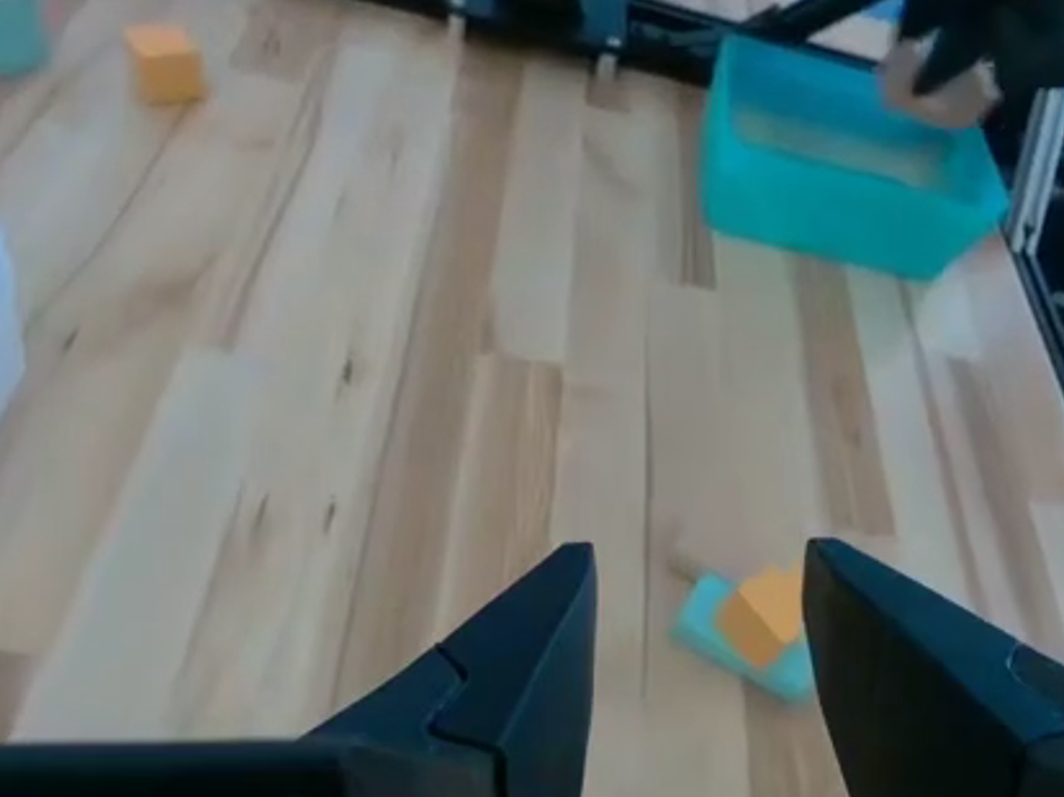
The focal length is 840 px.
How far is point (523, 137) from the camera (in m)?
0.533
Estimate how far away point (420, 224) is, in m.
0.463
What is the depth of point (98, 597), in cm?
30.8
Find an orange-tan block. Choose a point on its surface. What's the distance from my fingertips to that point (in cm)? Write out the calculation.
Where the fingertips would meet: at (699, 581), depth ≈ 11.0 cm
Orange-tan block: at (759, 615), depth ≈ 32.6 cm
Forward = object depth − fingertip depth = 32.6 − 11.0 = 21.6 cm
Right of the fingertips ≈ 4.4 cm
Down from the fingertips ≈ 5.1 cm
Total distance = √(forward² + right² + down²) = √(21.6² + 4.4² + 5.1²) = 22.6 cm
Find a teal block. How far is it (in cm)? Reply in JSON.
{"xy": [1, 37], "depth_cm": 46.1}
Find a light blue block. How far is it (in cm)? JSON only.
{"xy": [782, 680], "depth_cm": 34.7}
